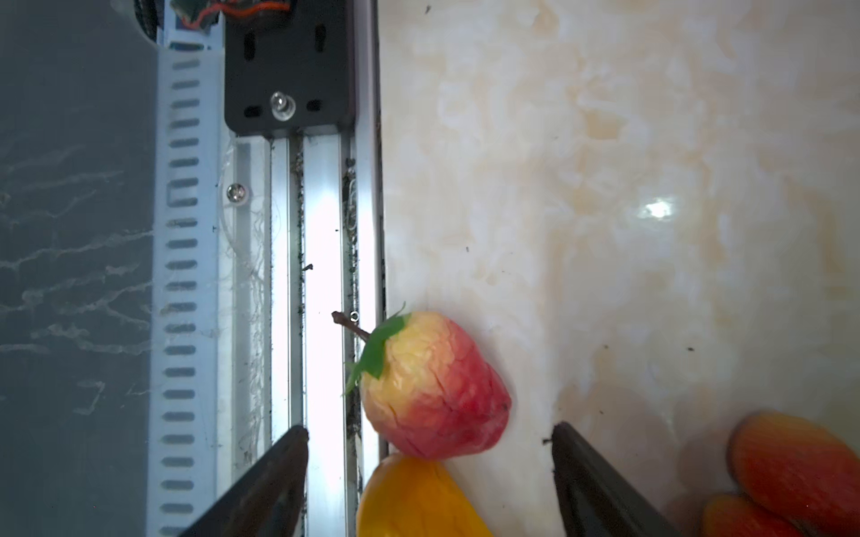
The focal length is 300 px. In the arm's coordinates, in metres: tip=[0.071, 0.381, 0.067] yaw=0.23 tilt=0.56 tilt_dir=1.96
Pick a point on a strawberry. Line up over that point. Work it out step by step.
Strawberry: pixel (432, 386)
Where the gripper would land: (428, 419)
Offset right in the image ≈ 0.002 m
Offset up in the image ≈ 0.011 m
Image right, in the arm's axes = (cos(yaw), sin(yaw)) = (cos(0.23), sin(0.23)) = (0.974, 0.228)
Image up, in the arm's axes = (-sin(yaw), cos(yaw)) = (-0.228, 0.974)
Move = offset right × image right + offset up × image up = 0.002 × (0.974, 0.228) + 0.011 × (-0.228, 0.974) = (-0.001, 0.011) m
Goal = tip + move = (0.071, 0.381) + (-0.001, 0.011) = (0.070, 0.392) m
Length of the move = √((-0.001)² + 0.011²) = 0.011 m
Lined up already (within 0.02 m)? 0.011 < 0.02, so yes
